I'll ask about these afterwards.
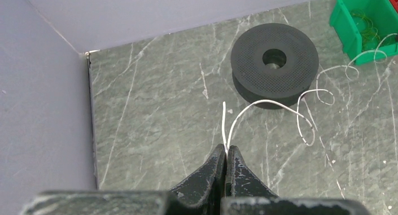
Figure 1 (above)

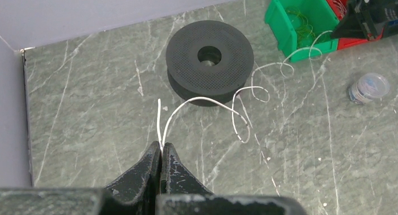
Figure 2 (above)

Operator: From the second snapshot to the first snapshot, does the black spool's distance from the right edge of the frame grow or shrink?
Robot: shrink
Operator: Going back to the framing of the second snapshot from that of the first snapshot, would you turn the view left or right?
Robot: right
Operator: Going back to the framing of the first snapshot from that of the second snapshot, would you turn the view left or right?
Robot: left
